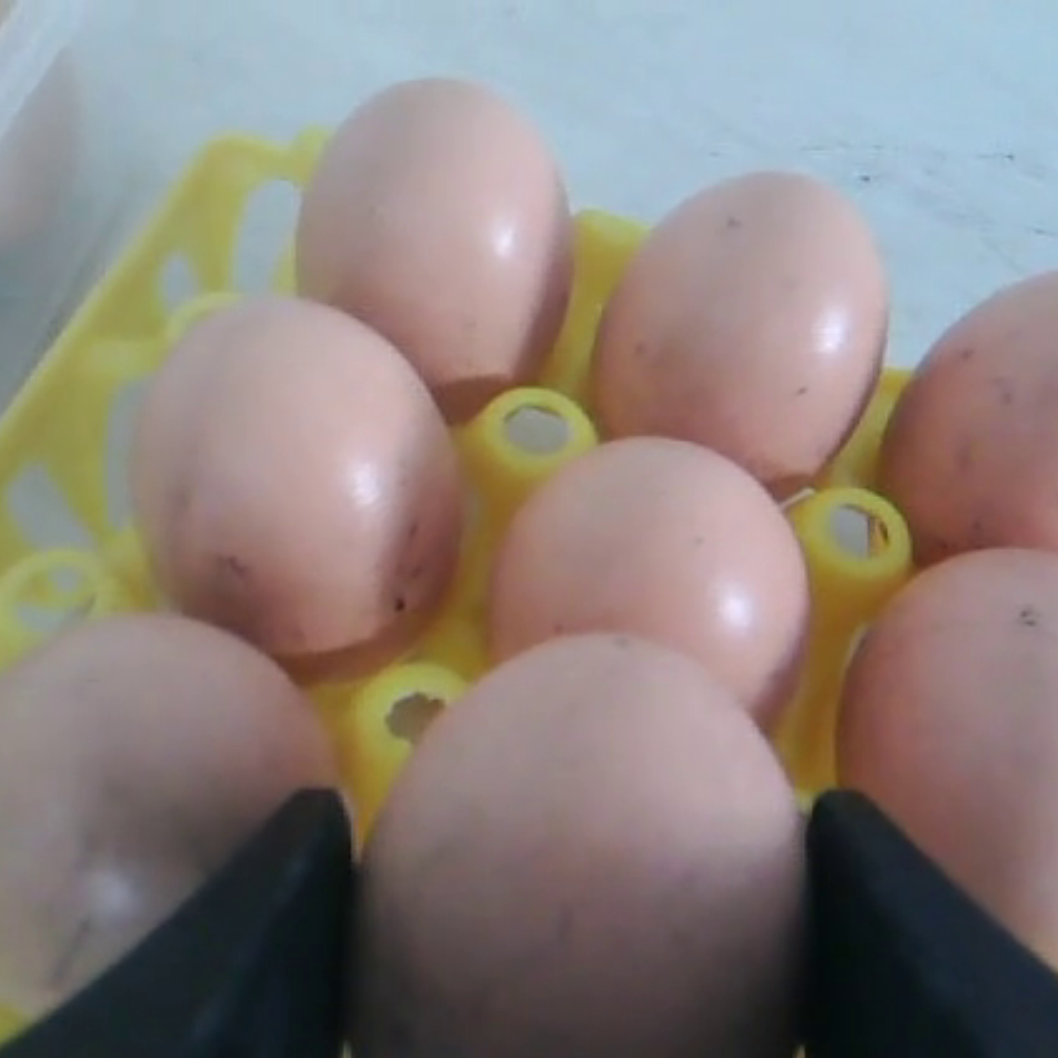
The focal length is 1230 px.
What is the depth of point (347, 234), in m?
0.170
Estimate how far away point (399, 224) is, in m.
0.166
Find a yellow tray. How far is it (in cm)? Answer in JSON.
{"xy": [28, 550], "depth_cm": 16.4}
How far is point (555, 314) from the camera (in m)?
0.181
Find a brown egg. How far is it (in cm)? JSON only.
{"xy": [743, 327], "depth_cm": 16.3}
